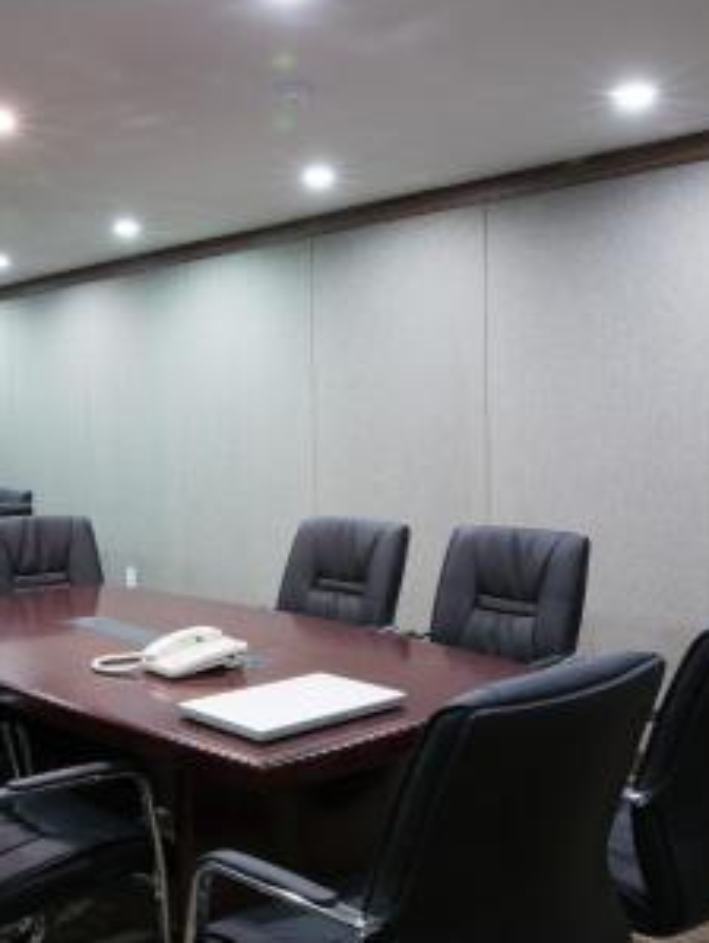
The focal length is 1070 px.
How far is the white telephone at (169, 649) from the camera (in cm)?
271.9
